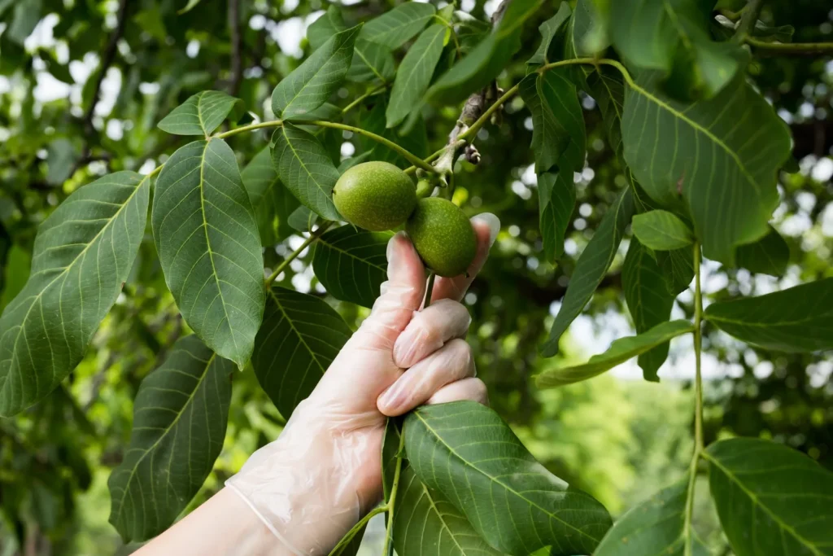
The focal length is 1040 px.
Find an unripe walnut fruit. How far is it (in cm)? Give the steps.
Position in the image: (375, 196)
Edge pixels: (333, 193), (416, 199)
Size in pixels = √((416 − 333)² + (199 − 193)²) = 83 px
Physical size ≈ 4.6 cm
Depth = focal length × physical size ÷ size in pixels = 1040 × 4.6 ÷ 83 = 57.6 cm
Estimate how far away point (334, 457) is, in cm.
68.3
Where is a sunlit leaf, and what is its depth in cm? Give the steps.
Position in the image: (211, 246)
Edge pixels: (191, 142), (241, 368)
Size in pixels = √((241 − 191)² + (368 − 142)²) = 231 px
Physical size ≈ 12.6 cm
Depth = focal length × physical size ÷ size in pixels = 1040 × 12.6 ÷ 231 = 56.7 cm
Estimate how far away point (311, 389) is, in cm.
68.2
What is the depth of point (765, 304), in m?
0.473
